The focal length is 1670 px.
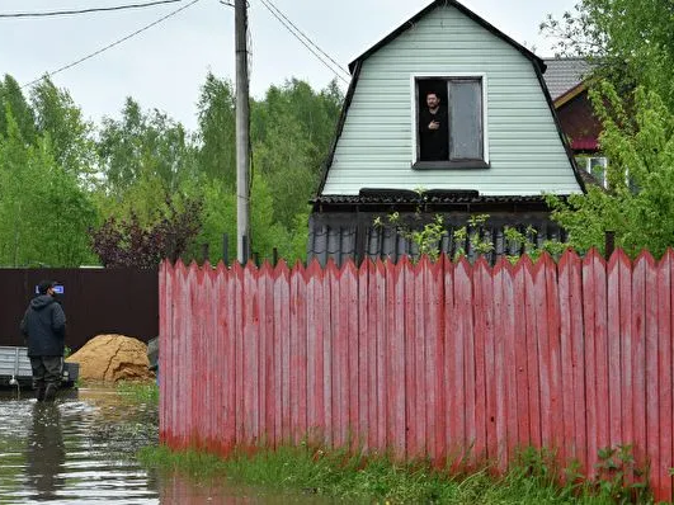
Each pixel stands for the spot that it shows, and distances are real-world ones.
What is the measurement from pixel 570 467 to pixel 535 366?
0.79m

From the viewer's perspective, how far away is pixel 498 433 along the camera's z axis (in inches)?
477

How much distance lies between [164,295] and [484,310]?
3852 mm

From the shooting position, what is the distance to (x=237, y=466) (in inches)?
540

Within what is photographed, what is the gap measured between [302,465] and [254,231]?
1741 inches

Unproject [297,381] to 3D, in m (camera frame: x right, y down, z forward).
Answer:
(-0.32, 1.04, 13.51)

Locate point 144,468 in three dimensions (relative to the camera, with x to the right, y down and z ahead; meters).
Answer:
(-1.68, 1.89, 14.54)

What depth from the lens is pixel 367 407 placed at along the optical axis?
13.0 m

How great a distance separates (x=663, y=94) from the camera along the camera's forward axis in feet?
104

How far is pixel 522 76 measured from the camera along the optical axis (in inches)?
1008

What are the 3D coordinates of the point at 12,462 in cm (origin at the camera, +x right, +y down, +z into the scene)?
(-299, 194, 1534)

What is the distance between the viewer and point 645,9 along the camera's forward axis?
108 feet

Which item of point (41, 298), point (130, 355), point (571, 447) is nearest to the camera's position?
point (571, 447)

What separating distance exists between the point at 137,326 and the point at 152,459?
56.6ft

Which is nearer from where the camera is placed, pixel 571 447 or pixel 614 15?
pixel 571 447

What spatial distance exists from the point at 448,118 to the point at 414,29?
146cm

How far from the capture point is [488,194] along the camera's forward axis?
25139 mm

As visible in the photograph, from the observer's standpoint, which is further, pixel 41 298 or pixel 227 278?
pixel 41 298

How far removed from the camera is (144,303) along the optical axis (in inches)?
1260

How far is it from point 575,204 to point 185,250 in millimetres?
31836

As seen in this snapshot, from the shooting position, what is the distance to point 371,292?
12.9 meters

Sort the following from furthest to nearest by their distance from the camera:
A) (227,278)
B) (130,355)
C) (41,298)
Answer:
(130,355) > (41,298) > (227,278)

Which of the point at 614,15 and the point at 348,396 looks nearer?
the point at 348,396
